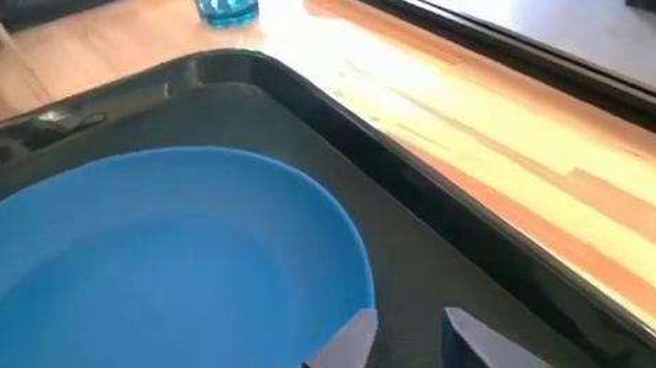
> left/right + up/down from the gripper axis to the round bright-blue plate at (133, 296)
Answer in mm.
139 millimeters to the left; 53 millimeters down
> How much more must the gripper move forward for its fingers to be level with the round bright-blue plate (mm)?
121 millimeters
